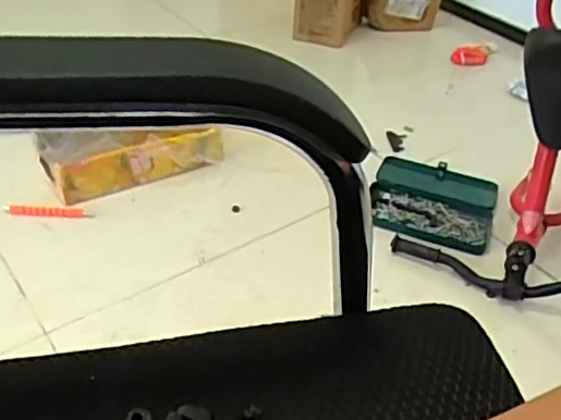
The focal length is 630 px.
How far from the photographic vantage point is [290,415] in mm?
387

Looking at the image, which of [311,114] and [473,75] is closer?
[311,114]

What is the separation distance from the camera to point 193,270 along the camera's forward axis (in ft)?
3.62

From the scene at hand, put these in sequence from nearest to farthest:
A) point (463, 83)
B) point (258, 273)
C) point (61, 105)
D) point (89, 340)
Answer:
point (61, 105) → point (89, 340) → point (258, 273) → point (463, 83)

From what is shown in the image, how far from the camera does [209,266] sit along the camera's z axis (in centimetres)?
111.5

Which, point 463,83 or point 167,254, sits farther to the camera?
point 463,83

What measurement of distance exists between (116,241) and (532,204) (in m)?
0.76

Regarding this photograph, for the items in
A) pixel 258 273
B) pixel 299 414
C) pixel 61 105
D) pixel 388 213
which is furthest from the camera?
pixel 388 213

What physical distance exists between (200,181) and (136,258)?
199 mm

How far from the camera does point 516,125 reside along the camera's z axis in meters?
1.49

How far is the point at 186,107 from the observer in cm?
31.6

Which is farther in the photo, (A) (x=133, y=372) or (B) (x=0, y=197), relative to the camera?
(B) (x=0, y=197)

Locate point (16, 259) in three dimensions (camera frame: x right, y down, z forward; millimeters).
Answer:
(-467, 88, 1120)

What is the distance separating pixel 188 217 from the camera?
1.21m

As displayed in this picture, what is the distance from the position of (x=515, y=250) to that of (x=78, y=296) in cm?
73.3

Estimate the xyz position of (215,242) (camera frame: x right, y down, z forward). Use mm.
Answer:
(-122, 60, 1176)

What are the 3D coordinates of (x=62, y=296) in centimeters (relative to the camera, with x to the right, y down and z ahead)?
(-36.0, 14.3, 104.4)

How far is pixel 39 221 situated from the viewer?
1.18 metres

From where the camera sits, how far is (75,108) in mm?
310

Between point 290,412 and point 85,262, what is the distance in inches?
31.92

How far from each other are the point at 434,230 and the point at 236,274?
39.9cm

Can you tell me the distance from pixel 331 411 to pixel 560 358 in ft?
2.42

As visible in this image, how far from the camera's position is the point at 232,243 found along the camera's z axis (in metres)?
1.18
